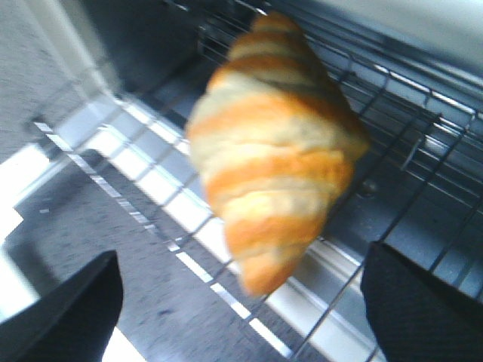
jaw tips to the bread forward along the gripper's axis (cm): 5.6
lateral correction for the bread (cm): 1.4 to the right
Wrist-cam up/down from the tool axis toward the bread: up
